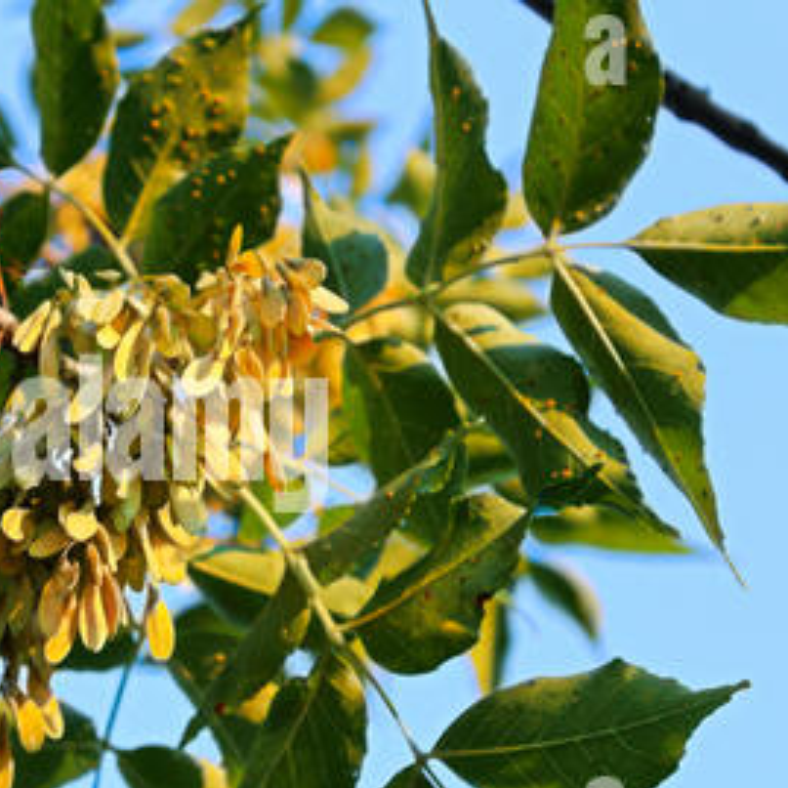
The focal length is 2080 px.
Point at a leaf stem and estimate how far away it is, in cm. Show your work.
Pixel: (326, 613)
Edge pixels: (244, 487), (420, 760)
Size in the image = √((420 − 244)² + (760 − 487)²) = 325 px
Actual size ≈ 7.3 cm
Depth = focal length × actual size / size in the image = 2080 × 7.3 / 325 = 46.7 cm
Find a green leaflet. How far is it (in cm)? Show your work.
Pixel: (575, 736)
Edge pixels: (435, 757), (745, 686)
Size in the image = √((745 − 435)² + (757 − 686)²) = 318 px
Actual size ≈ 6.9 cm
Depth = focal length × actual size / size in the image = 2080 × 6.9 / 318 = 45.1 cm
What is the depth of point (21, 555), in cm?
43.4
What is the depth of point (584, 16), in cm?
45.1
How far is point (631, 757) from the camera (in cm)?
44.0
